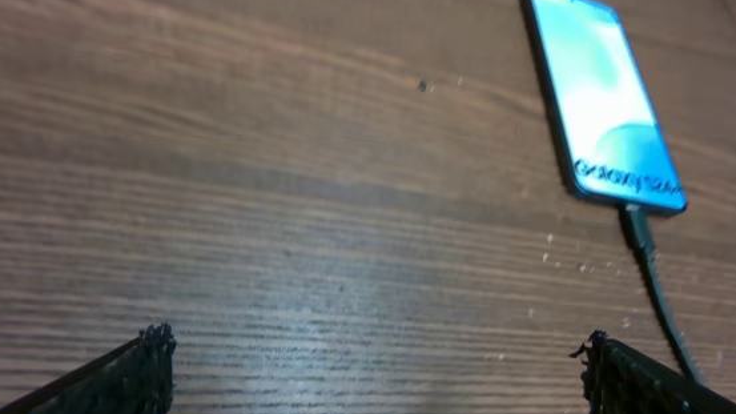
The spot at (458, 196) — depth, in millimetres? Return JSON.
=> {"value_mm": 183}
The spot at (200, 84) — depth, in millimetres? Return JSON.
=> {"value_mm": 165}
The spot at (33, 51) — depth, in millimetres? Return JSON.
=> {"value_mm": 149}
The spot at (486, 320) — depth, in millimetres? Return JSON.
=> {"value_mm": 161}
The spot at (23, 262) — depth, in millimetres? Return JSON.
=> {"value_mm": 121}
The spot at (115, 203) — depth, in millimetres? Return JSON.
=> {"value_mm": 136}
